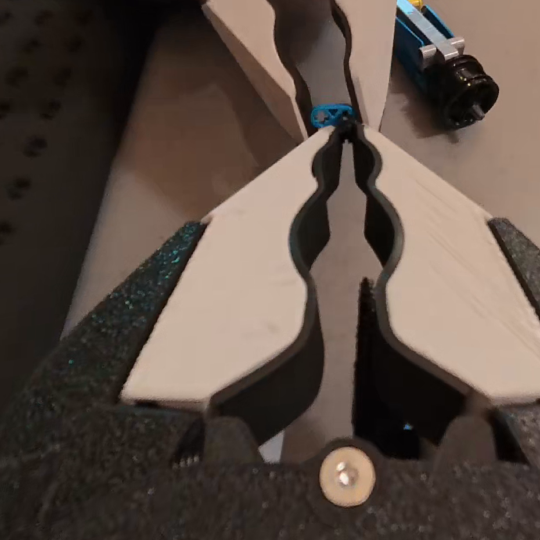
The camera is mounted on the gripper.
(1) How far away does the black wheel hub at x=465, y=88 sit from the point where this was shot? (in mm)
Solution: Close to 191 millimetres.
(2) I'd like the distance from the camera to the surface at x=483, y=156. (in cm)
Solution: I'd estimate 21.1 centimetres.
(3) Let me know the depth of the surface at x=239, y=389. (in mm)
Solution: 71 millimetres.
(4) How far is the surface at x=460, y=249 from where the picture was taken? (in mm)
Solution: About 83 millimetres.
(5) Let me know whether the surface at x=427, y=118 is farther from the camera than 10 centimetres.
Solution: yes
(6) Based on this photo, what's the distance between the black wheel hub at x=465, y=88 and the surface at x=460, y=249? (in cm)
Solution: Somewhere around 14.4 centimetres.
